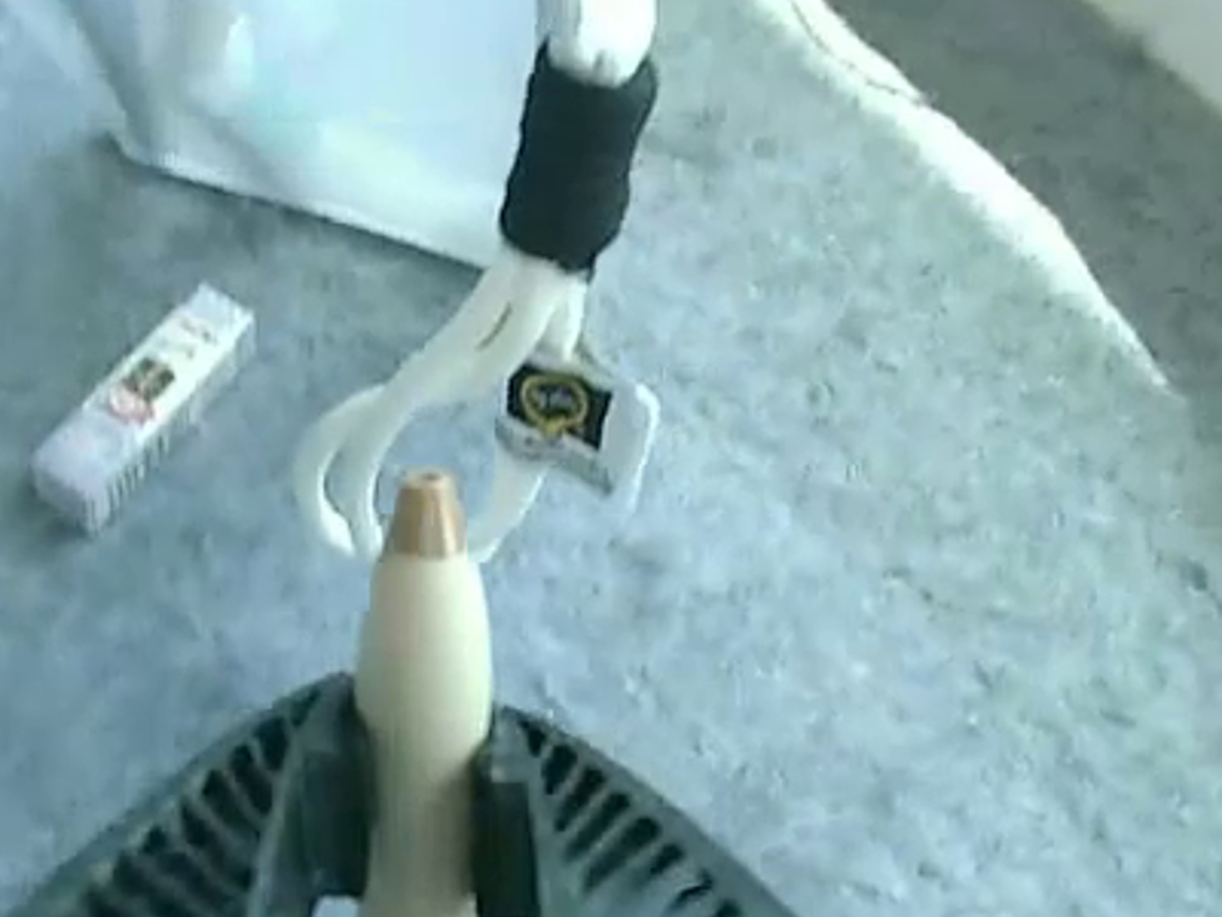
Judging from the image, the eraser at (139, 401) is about 5.9 cm long.
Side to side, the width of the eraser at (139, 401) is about 1.9 cm.
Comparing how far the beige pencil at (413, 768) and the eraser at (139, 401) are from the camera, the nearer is the beige pencil.
